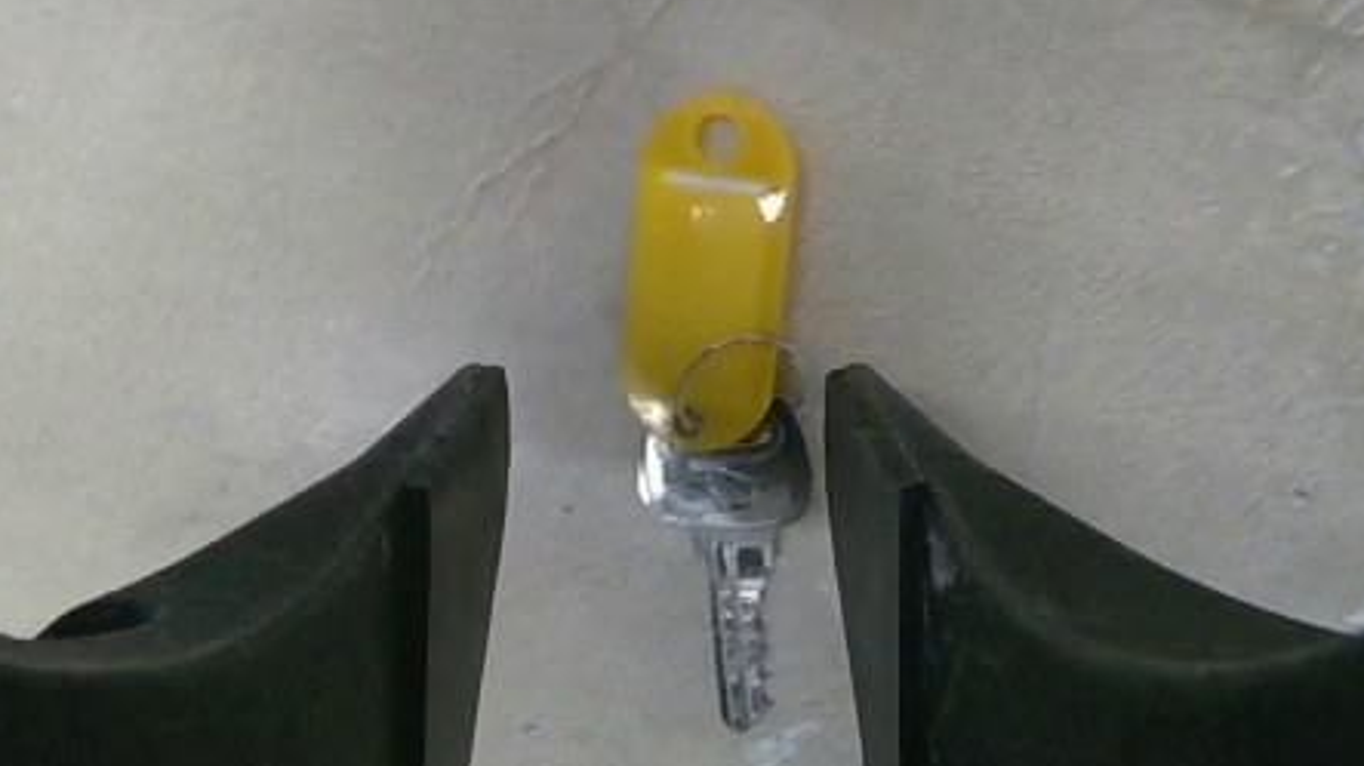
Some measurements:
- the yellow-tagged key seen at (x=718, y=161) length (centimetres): 4.9
